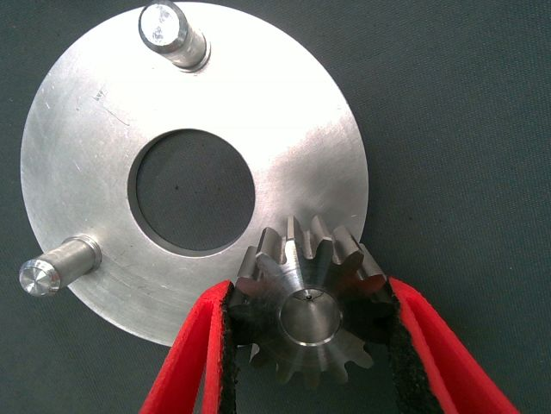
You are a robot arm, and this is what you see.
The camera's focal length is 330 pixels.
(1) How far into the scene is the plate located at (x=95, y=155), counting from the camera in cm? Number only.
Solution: 12.4
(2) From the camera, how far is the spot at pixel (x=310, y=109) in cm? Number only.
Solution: 11.8
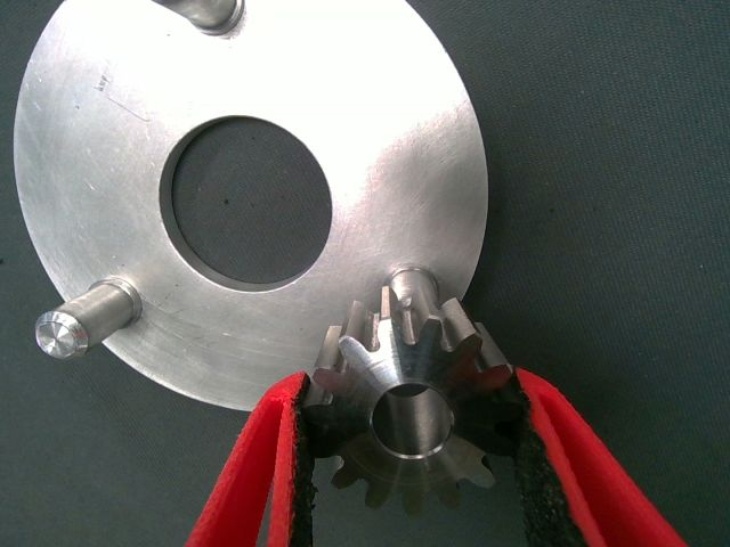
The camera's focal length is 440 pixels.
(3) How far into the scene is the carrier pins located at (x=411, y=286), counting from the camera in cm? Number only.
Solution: 10.9
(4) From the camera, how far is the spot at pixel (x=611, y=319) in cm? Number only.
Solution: 13.4
